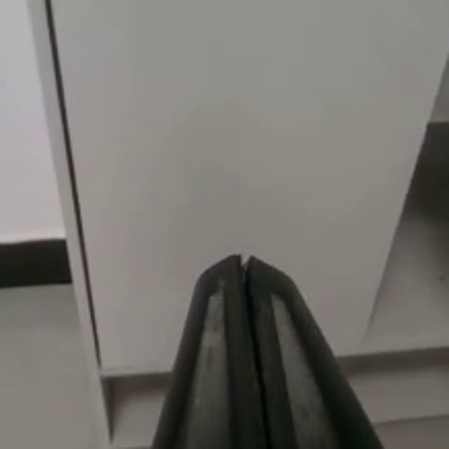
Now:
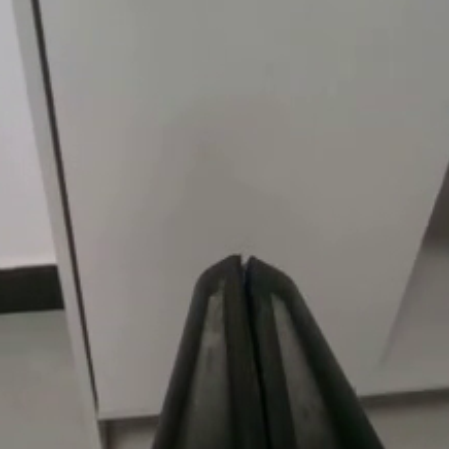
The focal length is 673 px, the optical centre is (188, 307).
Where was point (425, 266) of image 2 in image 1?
[405, 238]
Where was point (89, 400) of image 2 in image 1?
[94, 358]
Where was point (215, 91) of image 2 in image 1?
[209, 55]
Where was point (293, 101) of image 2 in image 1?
[281, 65]
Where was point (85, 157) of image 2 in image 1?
[91, 118]
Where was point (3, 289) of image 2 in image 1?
[9, 264]
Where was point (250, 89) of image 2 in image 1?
[242, 53]
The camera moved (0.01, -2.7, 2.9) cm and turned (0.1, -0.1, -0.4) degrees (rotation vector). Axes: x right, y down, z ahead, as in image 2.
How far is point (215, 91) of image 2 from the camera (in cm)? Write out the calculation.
In image 1: (209, 55)
Lens distortion: small
Without the rotation = (209, 55) rotated by (-0.1, 0.1, 0.4) degrees = (212, 56)
Disparity in y = 56 - 91 = -35 px
Pixels from centre = 56 - 307 = -251 px
Depth = (focal length * move down - pixels from centre * move ahead) / disparity = (673 * (-2.7) - (-251) * 2.9) / (-35) = (-1817.1 - (-727.9)) / (-35) = -1089.2 / (-35) = 31.1 cm
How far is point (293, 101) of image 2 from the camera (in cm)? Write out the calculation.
In image 1: (281, 65)
Lens distortion: small
Without the rotation = (281, 65) rotated by (-0.1, 0.1, 0.4) degrees = (284, 67)
Disparity in y = 67 - 101 = -34 px
Pixels from centre = 67 - 307 = -240 px
Depth = (focal length * move down - pixels from centre * move ahead) / disparity = (673 * (-2.7) - (-240) * 2.9) / (-34) = (-1817.1 - (-696)) / (-34) = -1121.1 / (-34) = 33.0 cm
